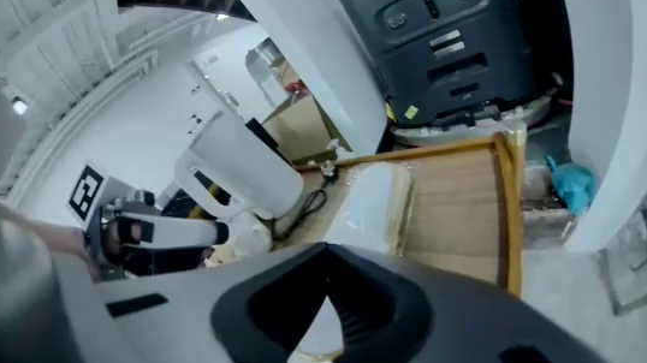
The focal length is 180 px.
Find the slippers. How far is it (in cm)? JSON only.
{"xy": [371, 201], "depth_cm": 24.4}
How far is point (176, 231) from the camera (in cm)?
13.0
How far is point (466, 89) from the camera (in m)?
0.52
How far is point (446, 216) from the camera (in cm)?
18.5
